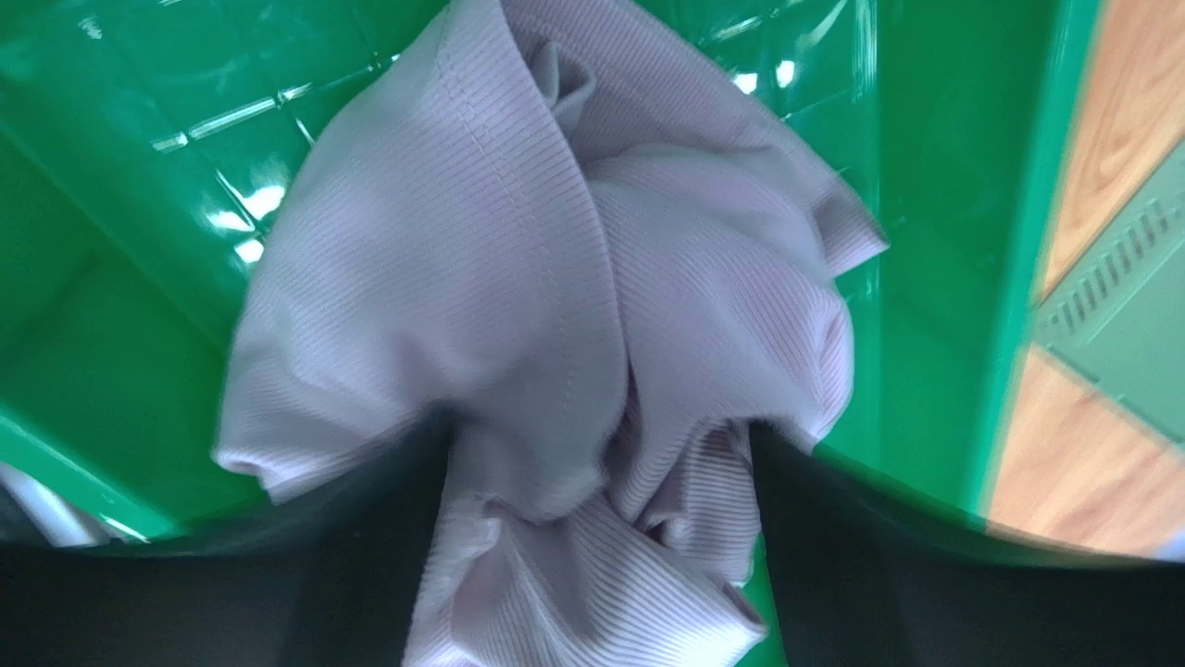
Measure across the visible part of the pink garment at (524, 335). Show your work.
Real span ≈ 12.8 cm
Edge pixels: (269, 243), (816, 441)
Span in the image = √((816 − 269)² + (441 − 243)²) = 582 px
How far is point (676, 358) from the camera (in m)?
0.115
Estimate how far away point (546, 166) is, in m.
0.109
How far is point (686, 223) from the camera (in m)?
0.120
